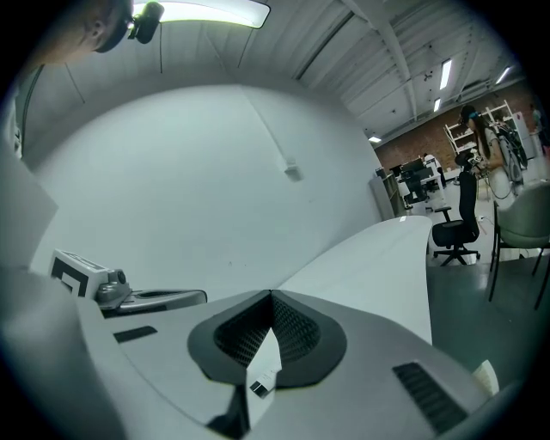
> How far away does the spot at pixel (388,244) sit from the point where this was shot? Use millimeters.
roughly 473 millimeters
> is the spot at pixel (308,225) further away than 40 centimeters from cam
yes
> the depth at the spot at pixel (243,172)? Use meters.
roughly 0.629 meters
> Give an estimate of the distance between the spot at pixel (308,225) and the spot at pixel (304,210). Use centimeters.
roughly 9.4 centimeters
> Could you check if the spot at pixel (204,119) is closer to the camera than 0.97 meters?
yes
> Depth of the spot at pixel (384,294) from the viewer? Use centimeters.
roughly 27.2 centimeters
